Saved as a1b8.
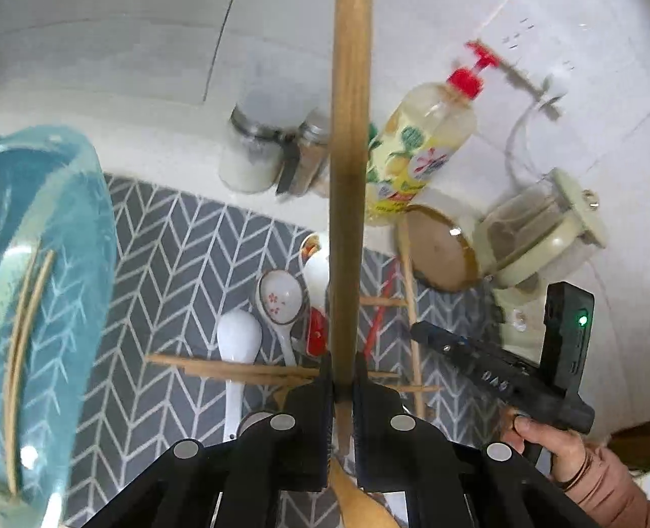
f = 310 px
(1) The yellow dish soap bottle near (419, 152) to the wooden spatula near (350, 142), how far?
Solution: I get 28.3 cm.
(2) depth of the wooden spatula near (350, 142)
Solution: It's roughly 6.2 cm from the lens.
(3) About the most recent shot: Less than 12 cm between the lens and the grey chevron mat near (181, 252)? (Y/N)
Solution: N
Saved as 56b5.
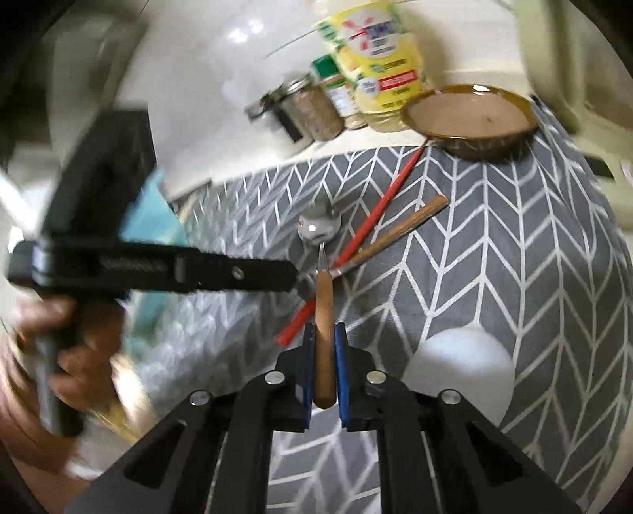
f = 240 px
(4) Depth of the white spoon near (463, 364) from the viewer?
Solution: Roughly 10.5 cm.
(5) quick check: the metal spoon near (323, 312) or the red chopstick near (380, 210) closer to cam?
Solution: Looks like the metal spoon.
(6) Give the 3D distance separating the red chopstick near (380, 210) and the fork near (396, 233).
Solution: Roughly 2.8 cm in a straight line.
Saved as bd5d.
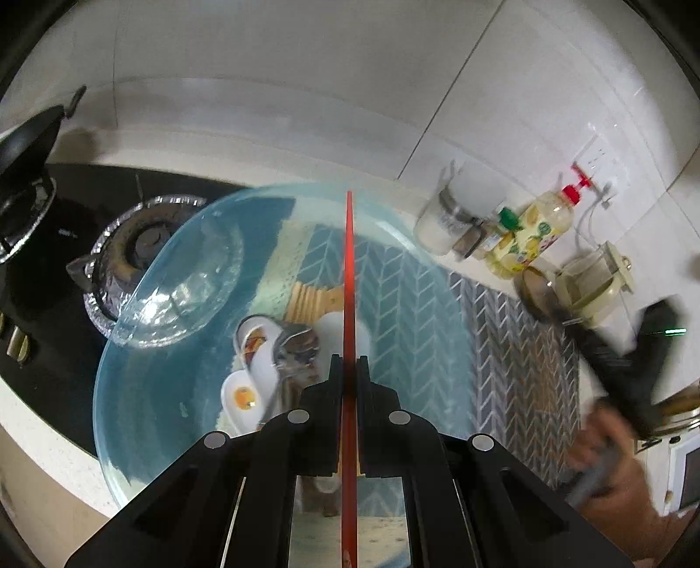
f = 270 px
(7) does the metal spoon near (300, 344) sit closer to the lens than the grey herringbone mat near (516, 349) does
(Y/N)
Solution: Y
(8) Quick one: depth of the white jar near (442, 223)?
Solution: Maybe 39.5 cm.
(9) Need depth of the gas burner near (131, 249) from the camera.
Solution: It's 24.0 cm away.
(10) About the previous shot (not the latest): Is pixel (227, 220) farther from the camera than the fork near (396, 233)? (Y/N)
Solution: Y
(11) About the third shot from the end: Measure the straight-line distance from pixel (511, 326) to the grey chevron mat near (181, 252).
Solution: Best guess: 43.6 cm.
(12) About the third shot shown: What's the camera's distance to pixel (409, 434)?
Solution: 7.1 cm or so.
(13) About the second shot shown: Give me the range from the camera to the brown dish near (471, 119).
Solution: It's about 18.3 cm away.
